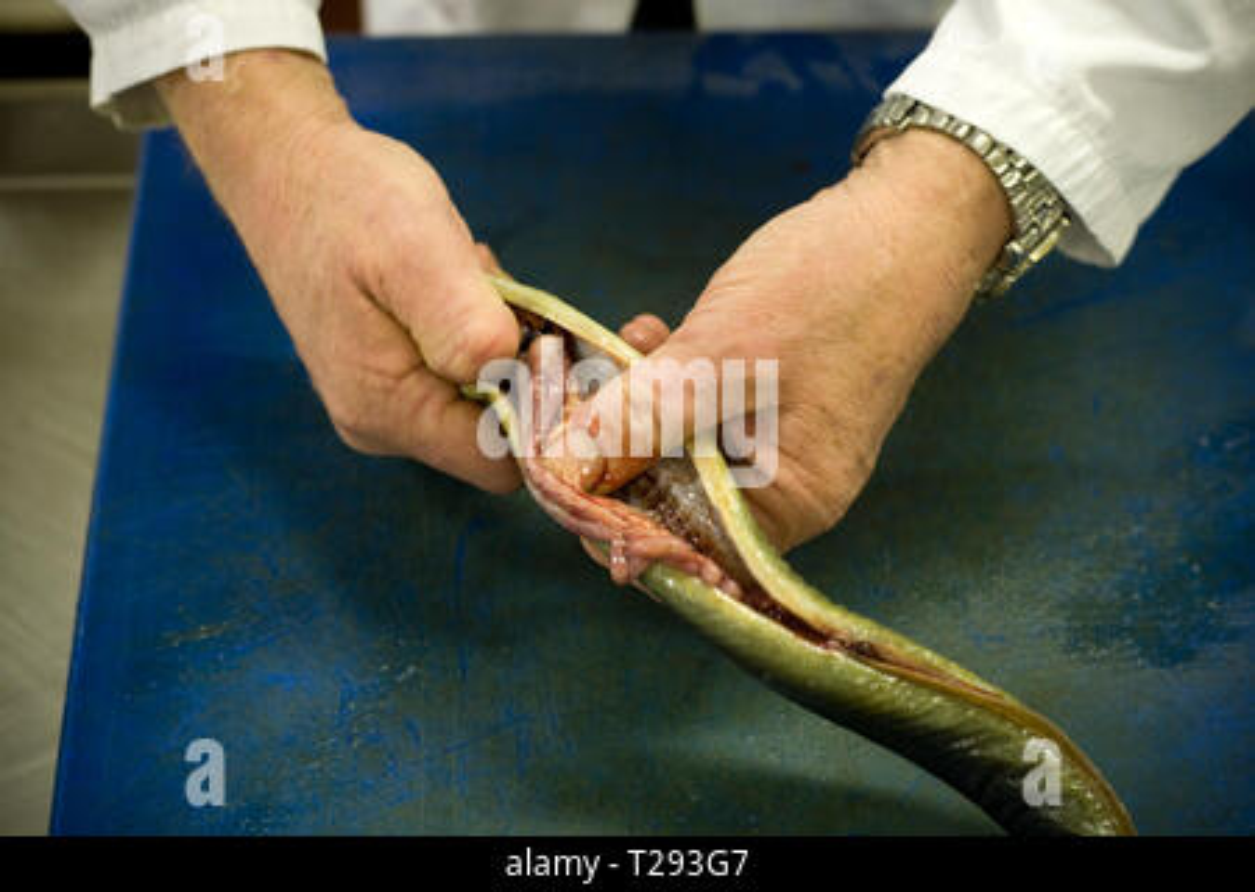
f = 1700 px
How long is the metal watch bracelet @ (1002, 165) at its longest point?
Answer:
7.2 cm
